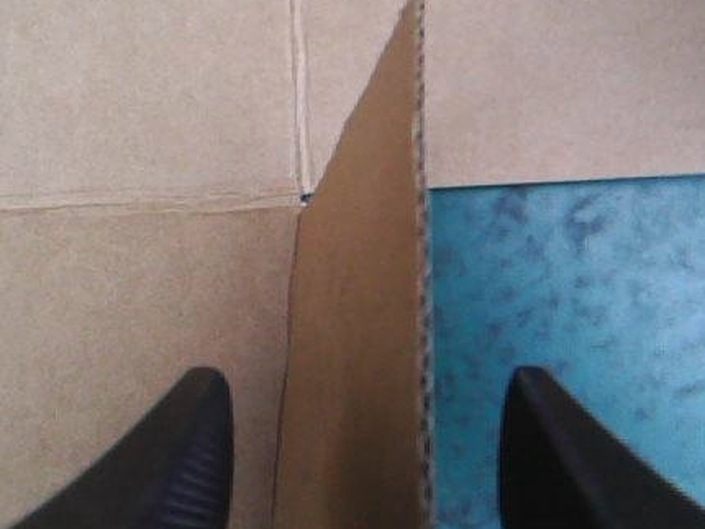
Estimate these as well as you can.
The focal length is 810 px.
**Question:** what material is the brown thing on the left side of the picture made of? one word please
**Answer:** cardboard

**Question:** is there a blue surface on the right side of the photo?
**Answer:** yes, there's a mottled blue surface on the right.

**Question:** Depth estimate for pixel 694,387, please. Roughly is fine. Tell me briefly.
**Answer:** Pixel 694,387 has a depth from the camera of 168 millimeters.

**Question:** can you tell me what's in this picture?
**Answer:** a close-up of brown cardboard with a flap sticking up, next to a mottled blue surface, with two dark blurry gripper fingers at the bottom.

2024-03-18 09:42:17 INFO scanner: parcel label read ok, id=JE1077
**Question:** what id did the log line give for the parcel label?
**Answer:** the parcel label id was JE1077.

